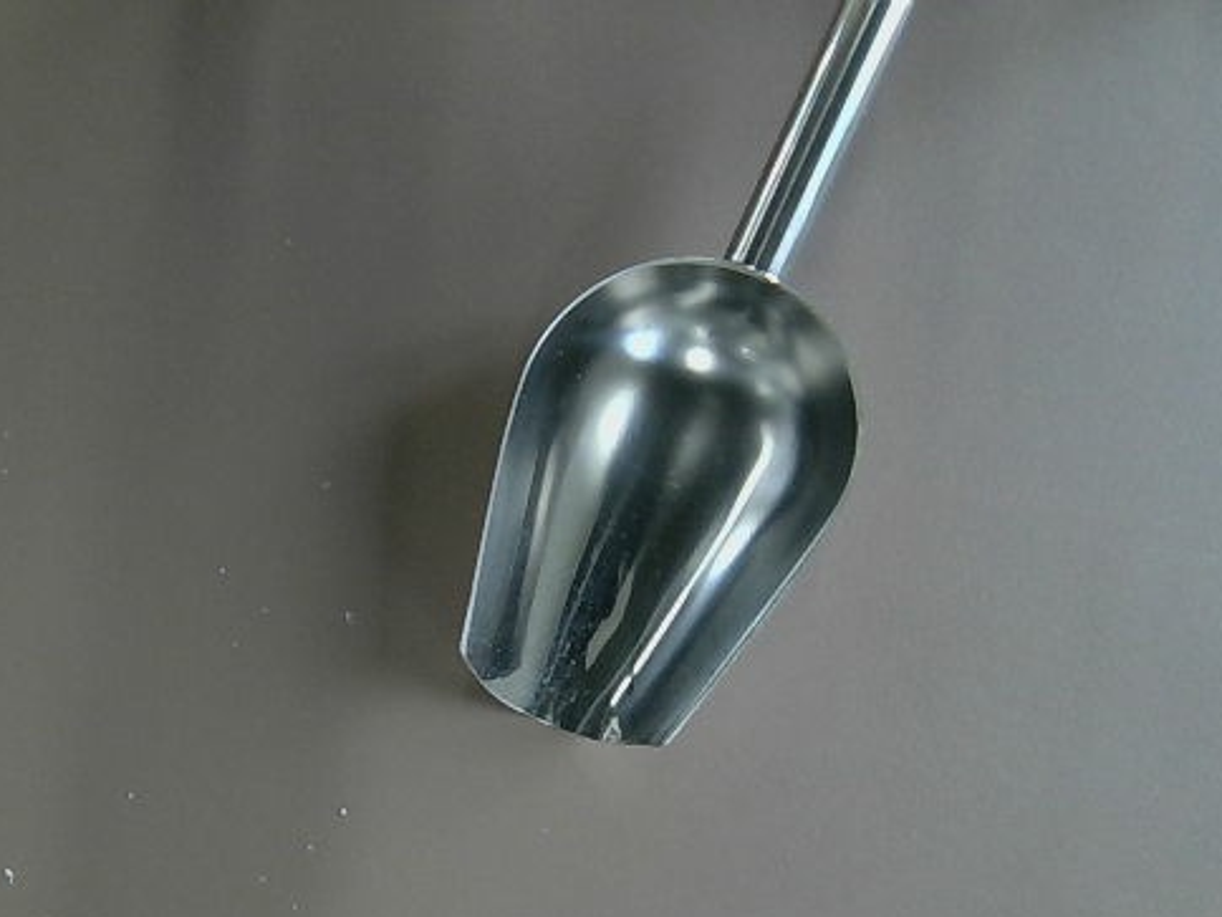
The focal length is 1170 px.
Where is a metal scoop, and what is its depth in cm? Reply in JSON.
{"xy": [677, 453], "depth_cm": 34.9}
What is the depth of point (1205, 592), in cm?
36.4
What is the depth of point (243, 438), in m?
0.376
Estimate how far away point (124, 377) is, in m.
0.377
